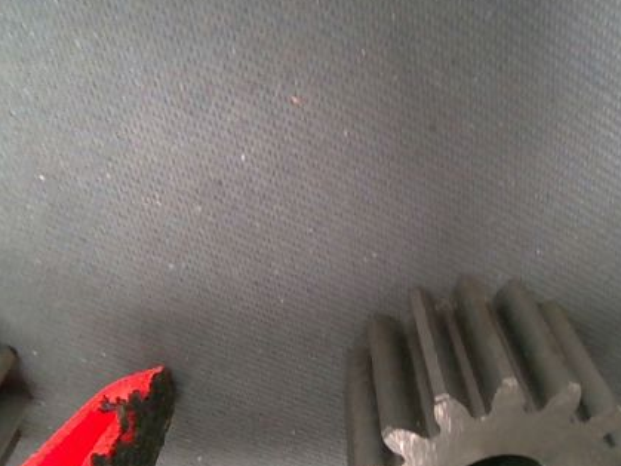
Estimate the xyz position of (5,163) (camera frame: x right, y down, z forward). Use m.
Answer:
(-0.042, -0.009, 0.084)

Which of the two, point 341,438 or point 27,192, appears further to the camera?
point 341,438

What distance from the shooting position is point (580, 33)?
2.90 inches

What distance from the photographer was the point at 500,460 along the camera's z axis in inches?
3.41

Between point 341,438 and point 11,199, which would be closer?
point 11,199

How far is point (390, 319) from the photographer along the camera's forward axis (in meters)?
0.095

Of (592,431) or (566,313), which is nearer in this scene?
(592,431)

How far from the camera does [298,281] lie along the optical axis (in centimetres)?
9.2

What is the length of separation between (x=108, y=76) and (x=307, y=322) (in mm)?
47

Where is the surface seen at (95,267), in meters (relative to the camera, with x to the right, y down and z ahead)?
(-0.033, 0.005, 0.092)

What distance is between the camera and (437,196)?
0.085 m

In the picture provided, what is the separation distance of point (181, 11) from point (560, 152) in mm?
55

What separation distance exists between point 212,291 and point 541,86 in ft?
0.189

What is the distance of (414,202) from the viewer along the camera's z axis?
0.280ft

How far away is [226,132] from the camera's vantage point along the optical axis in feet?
0.267

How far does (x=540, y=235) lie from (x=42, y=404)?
0.090 m

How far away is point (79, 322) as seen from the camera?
0.097 metres

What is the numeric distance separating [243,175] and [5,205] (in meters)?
0.035

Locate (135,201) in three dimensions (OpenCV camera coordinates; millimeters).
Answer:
(-25, -5, 87)

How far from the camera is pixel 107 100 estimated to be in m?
0.079

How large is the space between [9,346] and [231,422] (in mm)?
39
